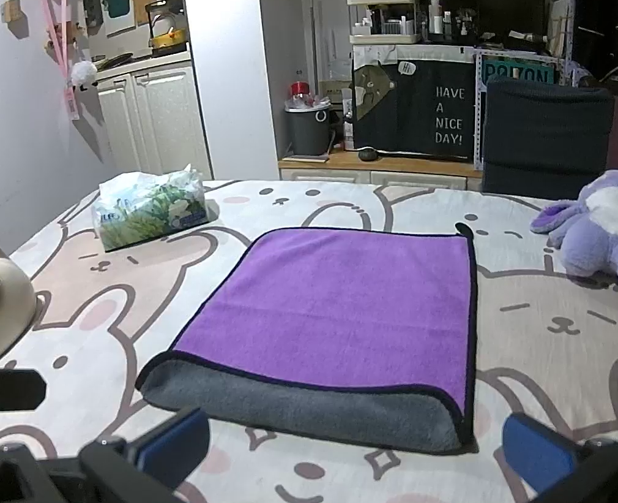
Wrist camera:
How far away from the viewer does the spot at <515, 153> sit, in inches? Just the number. 47.2
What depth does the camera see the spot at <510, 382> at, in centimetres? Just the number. 36.5
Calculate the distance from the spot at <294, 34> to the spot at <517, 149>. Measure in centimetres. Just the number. 166.5
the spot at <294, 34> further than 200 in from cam No
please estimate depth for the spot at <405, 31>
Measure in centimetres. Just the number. 201.4
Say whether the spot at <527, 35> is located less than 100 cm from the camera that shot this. No
